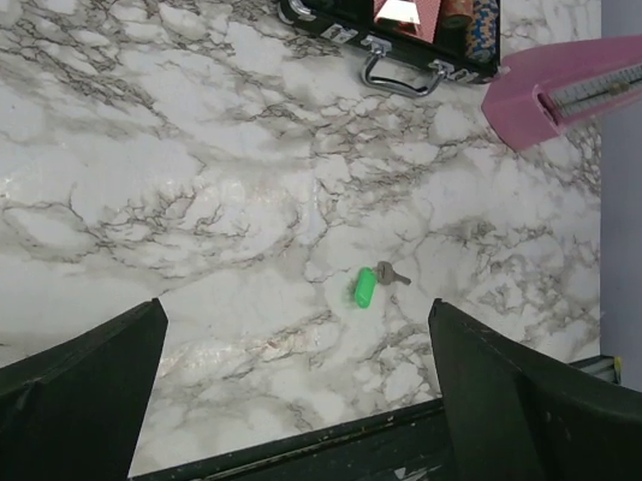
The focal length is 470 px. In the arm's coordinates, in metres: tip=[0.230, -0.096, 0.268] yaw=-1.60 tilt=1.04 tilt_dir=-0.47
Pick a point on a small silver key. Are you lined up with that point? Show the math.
Small silver key: pixel (386, 274)
Going straight down, the gripper lands at: (113, 285)
Offset right in the image ≈ 0.280 m
Offset up in the image ≈ 0.002 m
Image right, in the arm's axes = (cos(yaw), sin(yaw)) = (cos(-1.60), sin(-1.60)) = (-0.029, -1.000)
Image up, in the arm's axes = (-sin(yaw), cos(yaw)) = (1.000, -0.029)
Move = offset right × image right + offset up × image up = 0.280 × (-0.029, -1.000) + 0.002 × (1.000, -0.029) = (-0.006, -0.280) m
New position = tip + move = (0.230, -0.096) + (-0.006, -0.280) = (0.224, -0.376) m
Length of the move = √((-0.006)² + (-0.280)²) = 0.280 m
Lined up (within 0.02 m)? 0.280 ≥ 0.02, so no
